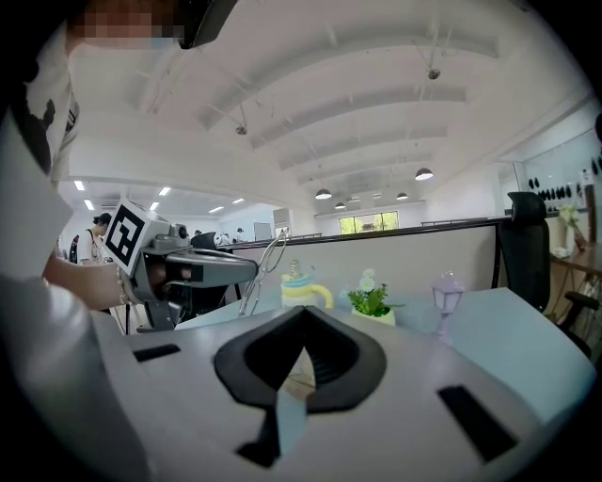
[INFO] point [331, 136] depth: 333.1 centimetres
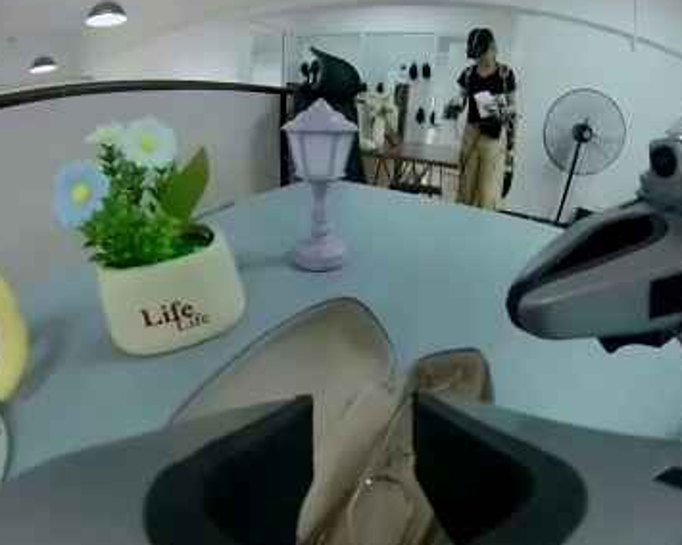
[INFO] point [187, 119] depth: 58.2 centimetres
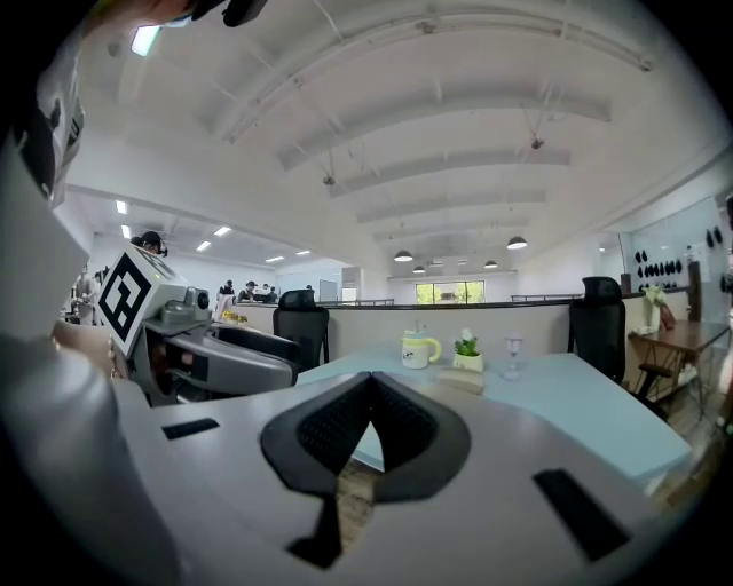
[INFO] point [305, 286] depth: 552.8 centimetres
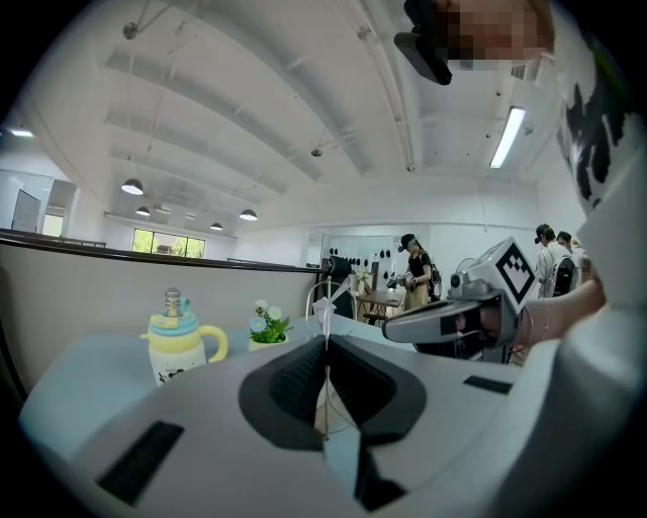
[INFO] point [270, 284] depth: 83.7 centimetres
